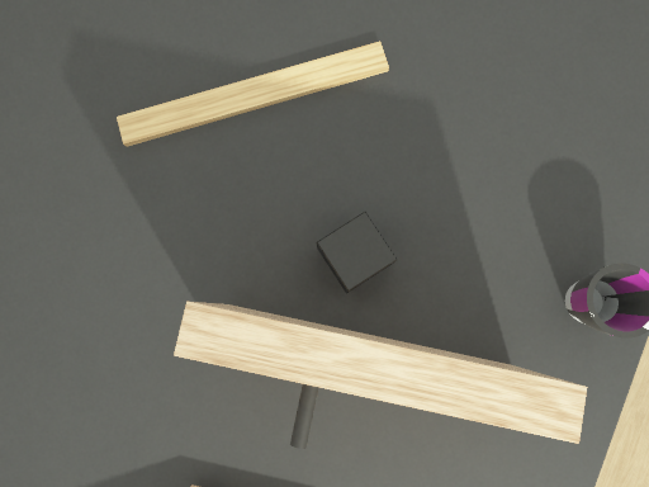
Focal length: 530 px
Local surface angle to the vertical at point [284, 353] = 90 deg
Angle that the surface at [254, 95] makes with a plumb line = 90 deg
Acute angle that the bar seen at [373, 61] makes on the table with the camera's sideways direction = 17 deg
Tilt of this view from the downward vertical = 7 deg
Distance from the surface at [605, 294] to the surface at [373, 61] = 0.252 meters
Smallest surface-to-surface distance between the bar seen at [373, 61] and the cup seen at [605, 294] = 0.216 meters
